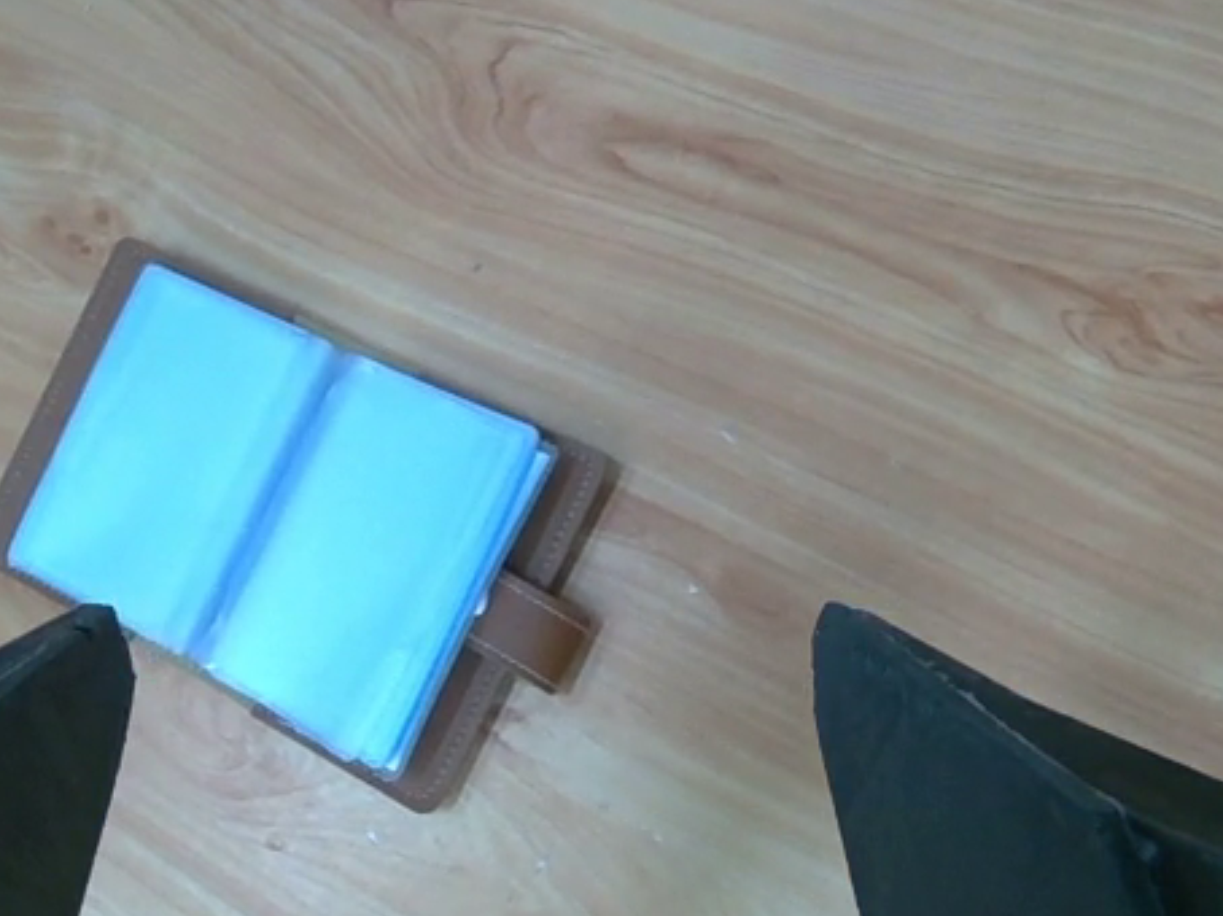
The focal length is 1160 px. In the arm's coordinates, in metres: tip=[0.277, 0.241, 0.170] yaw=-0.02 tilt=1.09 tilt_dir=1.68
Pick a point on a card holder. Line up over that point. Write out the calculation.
Card holder: pixel (523, 642)
Where the gripper would land: (600, 684)
Offset right in the image ≈ -0.017 m
Offset up in the image ≈ 0.011 m
Image right, in the arm's axes = (cos(yaw), sin(yaw)) = (cos(-0.02), sin(-0.02)) = (1.000, -0.020)
Image up, in the arm's axes = (-sin(yaw), cos(yaw)) = (0.020, 1.000)
Move = offset right * image right + offset up * image up = -0.017 * (1.000, -0.020) + 0.011 * (0.020, 1.000) = (-0.017, 0.011) m
Target = tip + move = (0.277, 0.241) + (-0.017, 0.011) = (0.260, 0.252) m
Distance to move = sqrt((-0.017)^2 + 0.011^2) = 0.02025 m
Already lined up (within 0.02 m)? 0.02025 >= 0.02, so no
